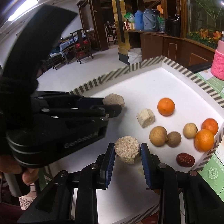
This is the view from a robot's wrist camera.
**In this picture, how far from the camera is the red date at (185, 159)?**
12 centimetres or so.

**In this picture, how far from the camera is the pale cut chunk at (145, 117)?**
15 centimetres or so.

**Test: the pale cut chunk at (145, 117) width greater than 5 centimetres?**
No

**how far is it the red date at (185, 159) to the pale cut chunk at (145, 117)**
That's roughly 8 centimetres.

